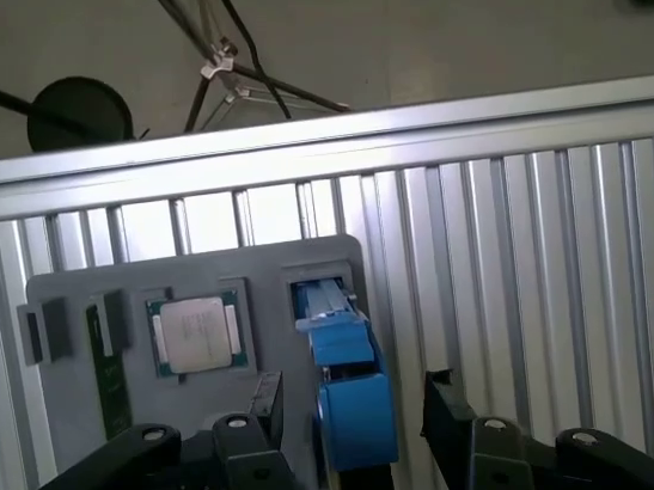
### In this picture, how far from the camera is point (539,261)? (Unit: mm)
approximately 294 mm

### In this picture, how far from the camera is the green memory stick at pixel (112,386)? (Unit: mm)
approximately 270 mm

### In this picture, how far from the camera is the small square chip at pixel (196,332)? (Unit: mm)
approximately 270 mm

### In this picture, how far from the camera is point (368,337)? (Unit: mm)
approximately 152 mm

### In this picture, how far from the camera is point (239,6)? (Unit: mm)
approximately 1066 mm

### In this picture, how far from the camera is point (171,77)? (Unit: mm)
approximately 1074 mm

